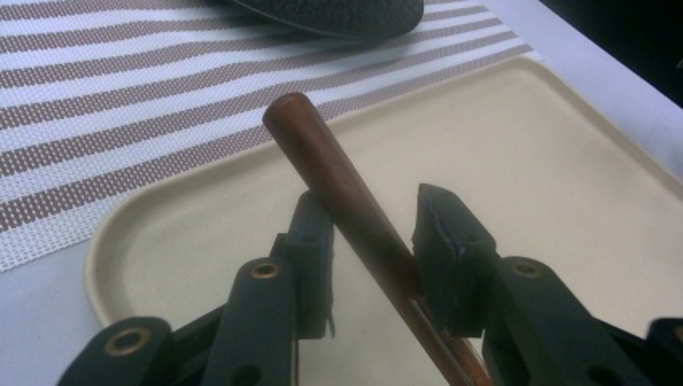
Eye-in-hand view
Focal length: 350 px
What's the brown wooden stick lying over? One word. Tray
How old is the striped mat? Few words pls Can't tell from the photo.
Work out how far pixel (x=548, y=296) is from the camera's viewpoint. Round it. 6 centimeters
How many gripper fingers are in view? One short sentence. There are two gripper fingers.
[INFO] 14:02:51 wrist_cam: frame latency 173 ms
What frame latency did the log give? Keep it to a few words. 173 ms
